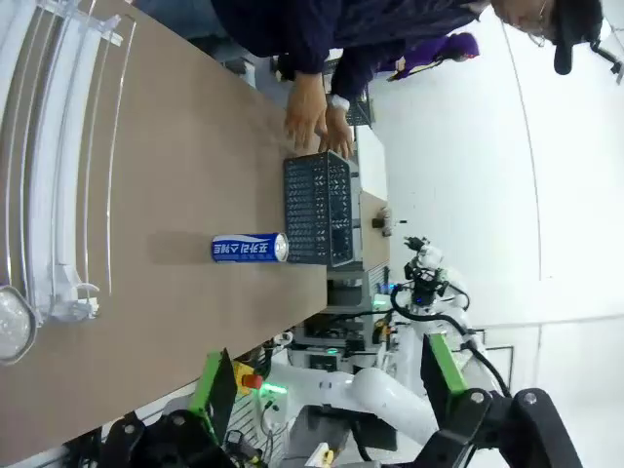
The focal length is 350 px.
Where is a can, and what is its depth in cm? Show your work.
Pixel: (237, 248)
Endpoints: (250, 234), (250, 261)
Size in pixels = 261 - 234 = 27 px
True size ≈ 4.8 cm
Distance from the camera = focal length · true size / size in pixels = 350 · 4.8 / 27 = 62.2 cm
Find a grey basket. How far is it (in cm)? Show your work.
Pixel: (317, 179)
Endpoints: (316, 154), (320, 264)
Size in pixels = √((320 - 316)² + (264 - 154)²) = 110 px
True size ≈ 27.4 cm
Distance from the camera = focal length · true size / size in pixels = 350 · 27.4 / 110 = 87.2 cm
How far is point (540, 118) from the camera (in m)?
3.527
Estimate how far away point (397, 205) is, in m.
4.359
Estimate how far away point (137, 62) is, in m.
0.428
